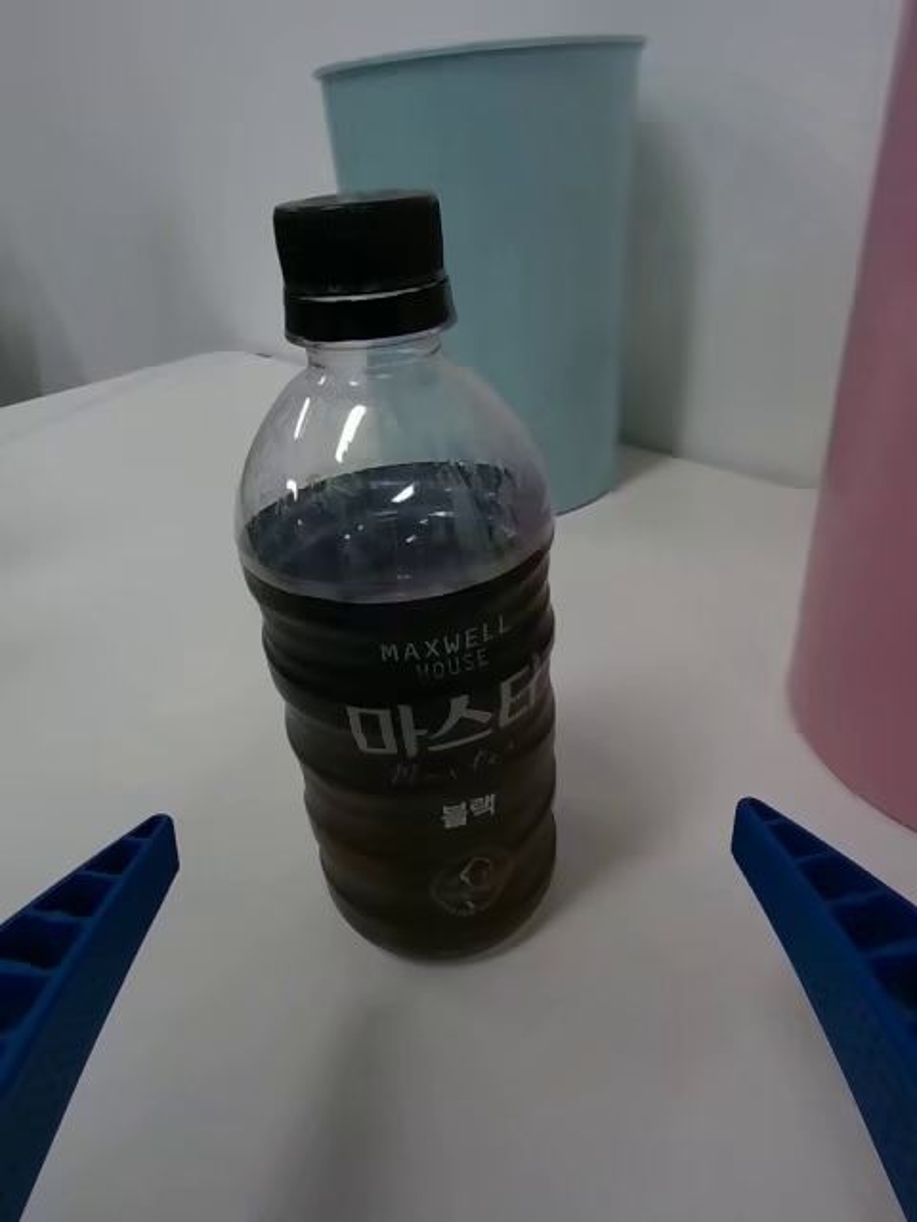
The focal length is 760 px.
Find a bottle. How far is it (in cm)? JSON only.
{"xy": [392, 541], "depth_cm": 13.8}
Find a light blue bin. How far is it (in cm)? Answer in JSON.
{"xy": [530, 176], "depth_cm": 33.0}
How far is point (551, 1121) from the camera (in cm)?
16.9
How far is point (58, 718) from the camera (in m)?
0.31
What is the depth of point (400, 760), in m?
0.16
